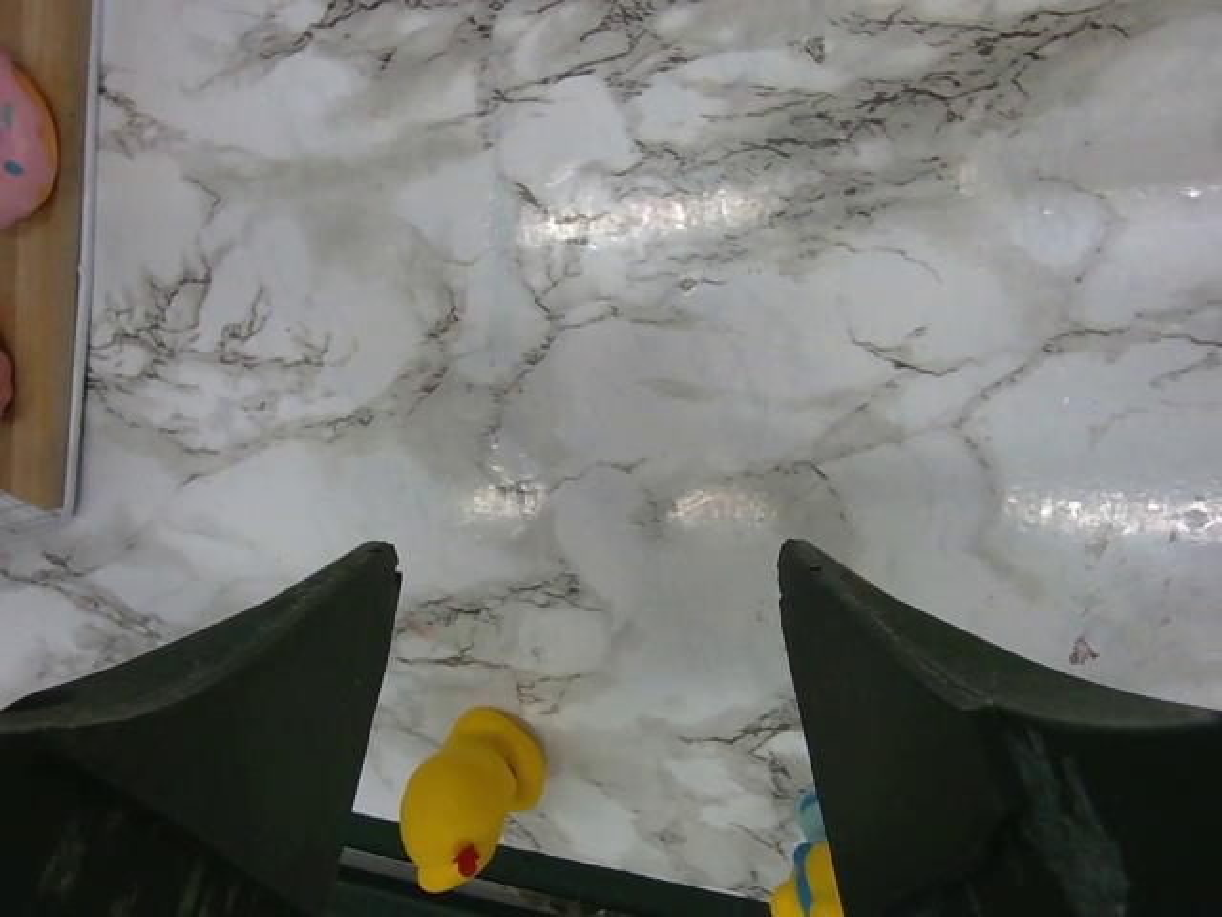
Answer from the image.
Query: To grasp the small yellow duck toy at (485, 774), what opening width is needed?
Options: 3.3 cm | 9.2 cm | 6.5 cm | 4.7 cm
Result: 3.3 cm
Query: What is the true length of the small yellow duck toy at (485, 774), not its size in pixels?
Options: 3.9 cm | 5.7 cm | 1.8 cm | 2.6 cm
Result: 5.7 cm
